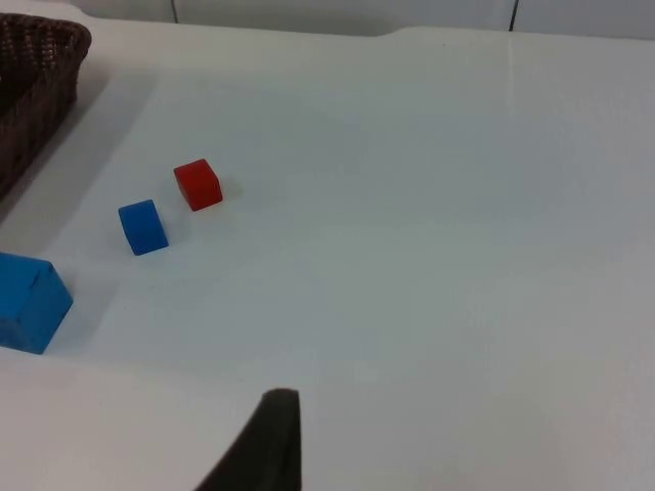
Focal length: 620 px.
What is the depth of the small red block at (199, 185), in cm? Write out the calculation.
Actual span ≈ 3.9 cm
Edges: (191, 163), (207, 206)
Span in the image = √((207 − 191)² + (206 − 163)²) = 46 px
Depth = focal length × actual span / span in the image = 620 × 3.9 / 46 = 52.6 cm
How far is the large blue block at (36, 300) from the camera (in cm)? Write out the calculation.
Actual span ≈ 6.7 cm
Edges: (36, 259), (36, 353)
Span in the image = 353 − 259 = 94 px
Depth = focal length × actual span / span in the image = 620 × 6.7 / 94 = 44.2 cm
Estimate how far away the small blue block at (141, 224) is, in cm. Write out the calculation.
Actual span ≈ 3.9 cm
Edges: (135, 204), (150, 250)
Span in the image = √((150 − 135)² + (250 − 204)²) = 48 px
Depth = focal length × actual span / span in the image = 620 × 3.9 / 48 = 50.4 cm
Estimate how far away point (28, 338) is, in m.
0.44
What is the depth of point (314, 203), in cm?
54.7
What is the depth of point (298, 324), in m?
0.46
